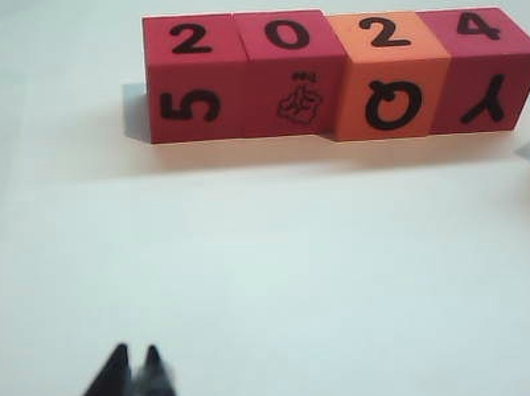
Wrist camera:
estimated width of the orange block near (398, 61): 5.2 cm.
